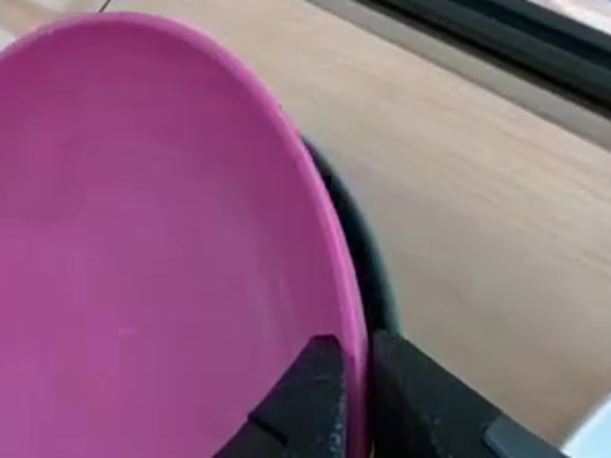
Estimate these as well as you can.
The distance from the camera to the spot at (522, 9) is 23.4 centimeters.
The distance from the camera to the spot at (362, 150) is 22.7 centimeters.
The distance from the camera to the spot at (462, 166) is 21.6 centimeters.
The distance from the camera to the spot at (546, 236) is 20.4 centimeters.
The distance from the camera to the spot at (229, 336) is 13.1 centimeters.
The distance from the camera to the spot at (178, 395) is 13.6 centimeters.
